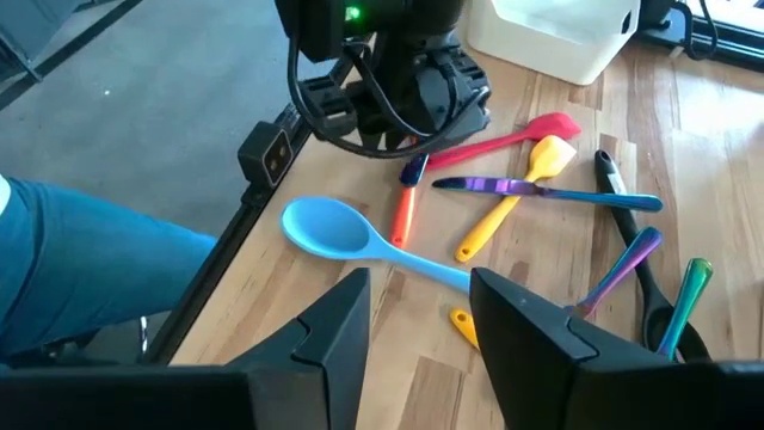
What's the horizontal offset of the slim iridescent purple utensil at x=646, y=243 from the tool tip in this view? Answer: Right by 23.3 centimeters
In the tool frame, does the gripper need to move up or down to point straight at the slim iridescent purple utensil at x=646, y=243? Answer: Down
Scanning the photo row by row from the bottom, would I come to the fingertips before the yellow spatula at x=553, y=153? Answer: Yes
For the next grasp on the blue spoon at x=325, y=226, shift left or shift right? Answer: Left
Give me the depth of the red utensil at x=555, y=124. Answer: About 45.4 centimeters
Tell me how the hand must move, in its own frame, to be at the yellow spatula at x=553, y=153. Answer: Right by 17.3 centimeters, then down by 3.1 centimeters, then forward by 33.3 centimeters
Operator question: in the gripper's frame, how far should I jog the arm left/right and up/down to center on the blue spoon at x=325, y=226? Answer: Left by 7.0 centimeters, then down by 7.9 centimeters
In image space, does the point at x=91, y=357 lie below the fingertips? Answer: Yes
